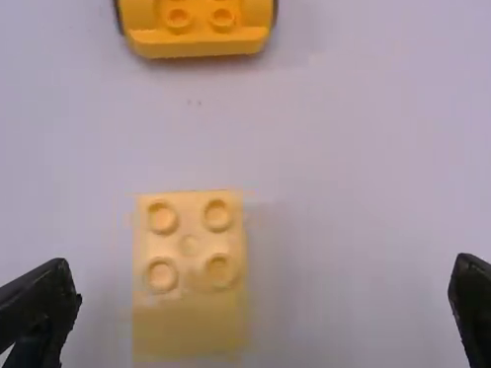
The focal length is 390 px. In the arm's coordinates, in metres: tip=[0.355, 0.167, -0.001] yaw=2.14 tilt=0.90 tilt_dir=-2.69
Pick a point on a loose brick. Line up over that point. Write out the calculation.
Loose brick: pixel (189, 271)
Spot straight below the gripper: (254, 284)
Offset right in the image ≈ -0.018 m
Offset up in the image ≈ 0.003 m
Image right, in the arm's axes = (cos(yaw), sin(yaw)) = (cos(2.14), sin(2.14)) = (-0.539, 0.842)
Image up, in the arm's axes = (-sin(yaw), cos(yaw)) = (-0.842, -0.539)
Move = offset right * image right + offset up * image up = -0.018 * (-0.539, 0.842) + 0.003 * (-0.842, -0.539) = (0.007, -0.017) m
Target = tip + move = (0.355, 0.167) + (0.007, -0.017) = (0.362, 0.150) m
Length of the move = sqrt(0.007^2 + (-0.017)^2) = 0.018 m
Lined up to begin with (within 0.02 m)? 0.018 < 0.02, so yes
